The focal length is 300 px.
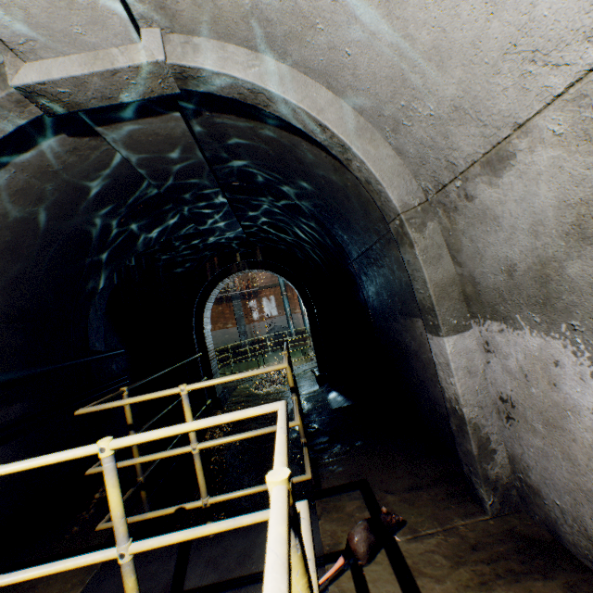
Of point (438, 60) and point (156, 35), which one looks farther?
point (156, 35)

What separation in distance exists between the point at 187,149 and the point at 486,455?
13.3 ft

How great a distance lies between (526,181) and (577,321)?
26.4 inches

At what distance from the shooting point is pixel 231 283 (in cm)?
2238

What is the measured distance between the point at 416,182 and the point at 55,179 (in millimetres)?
3647

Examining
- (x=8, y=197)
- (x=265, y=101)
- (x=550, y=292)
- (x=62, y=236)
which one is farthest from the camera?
(x=62, y=236)

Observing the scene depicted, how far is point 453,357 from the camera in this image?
2.09 m

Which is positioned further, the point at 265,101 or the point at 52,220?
the point at 52,220

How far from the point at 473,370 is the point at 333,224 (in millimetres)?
2847

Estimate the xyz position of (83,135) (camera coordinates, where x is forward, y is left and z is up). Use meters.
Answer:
(2.96, 2.12, 1.60)

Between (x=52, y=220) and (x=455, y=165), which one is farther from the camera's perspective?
(x=52, y=220)

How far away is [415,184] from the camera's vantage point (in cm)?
215

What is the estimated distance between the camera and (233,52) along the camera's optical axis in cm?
216

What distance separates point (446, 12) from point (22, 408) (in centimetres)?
513

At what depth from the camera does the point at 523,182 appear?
1378 millimetres

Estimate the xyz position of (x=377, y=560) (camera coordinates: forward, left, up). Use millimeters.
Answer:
(1898, -519, -1688)

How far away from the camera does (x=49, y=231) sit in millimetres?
3592

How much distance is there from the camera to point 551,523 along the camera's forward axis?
5.85 feet

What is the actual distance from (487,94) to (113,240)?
5.06m

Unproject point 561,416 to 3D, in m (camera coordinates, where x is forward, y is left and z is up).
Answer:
(1.54, -1.38, -0.62)

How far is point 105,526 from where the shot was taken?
8.05 ft

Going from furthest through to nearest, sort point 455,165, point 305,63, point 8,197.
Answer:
1. point 8,197
2. point 305,63
3. point 455,165

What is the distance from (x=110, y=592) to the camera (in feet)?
6.95
